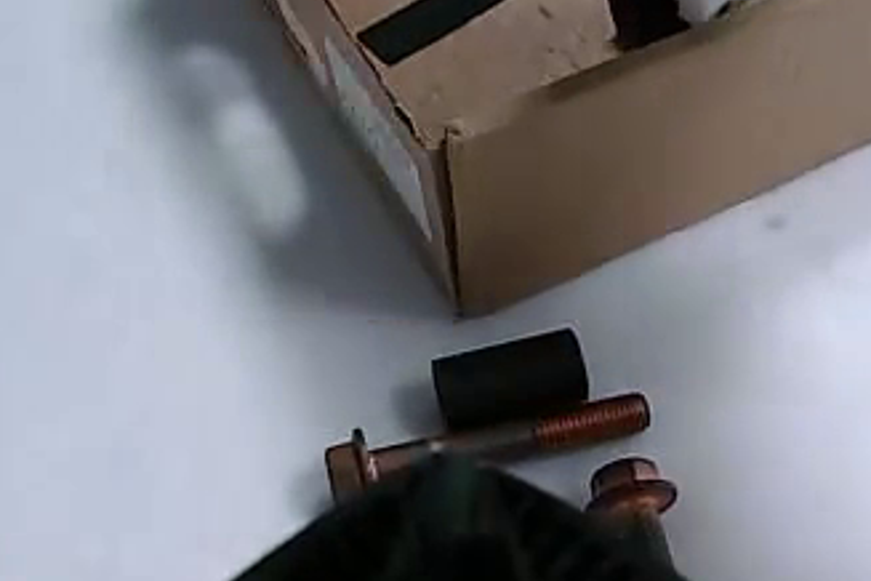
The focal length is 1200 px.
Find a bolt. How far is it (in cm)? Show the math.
Pixel: (534, 433)
Edge pixels: (329, 469), (646, 400)
Size in the image = √((646 − 329)² + (469 − 400)²) = 324 px
Real size ≈ 7.2 cm
Distance = focal length × real size ÷ size in the image = 1200 × 7.2 ÷ 324 = 26.7 cm
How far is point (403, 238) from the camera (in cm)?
31.6
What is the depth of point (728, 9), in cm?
27.4
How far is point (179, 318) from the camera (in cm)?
30.0
